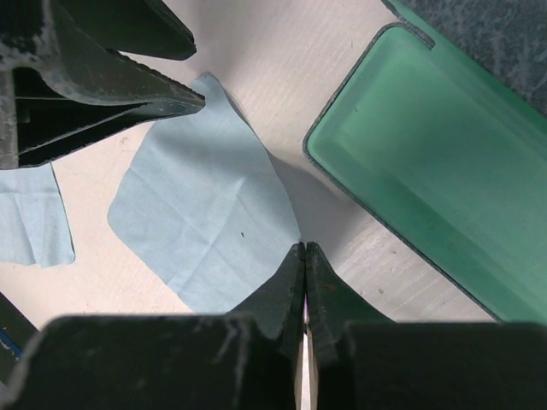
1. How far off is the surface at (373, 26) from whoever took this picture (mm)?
153 mm, roughly.
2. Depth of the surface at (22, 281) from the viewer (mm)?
It's about 340 mm away.
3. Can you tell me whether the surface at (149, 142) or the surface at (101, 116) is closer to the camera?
The closer one is the surface at (101, 116).
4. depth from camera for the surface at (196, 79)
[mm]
It's about 199 mm away.
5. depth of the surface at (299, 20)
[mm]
Close to 167 mm.
